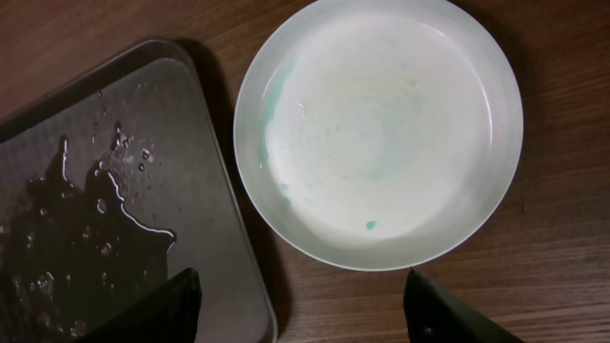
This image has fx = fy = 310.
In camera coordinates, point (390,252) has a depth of 8.7 inches.
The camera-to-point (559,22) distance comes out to 7.6 inches.
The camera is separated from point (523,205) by 8.0 inches.
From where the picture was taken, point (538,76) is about 7.8 inches away.
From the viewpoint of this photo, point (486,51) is 7.4 inches away.
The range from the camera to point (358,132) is 9.1 inches.
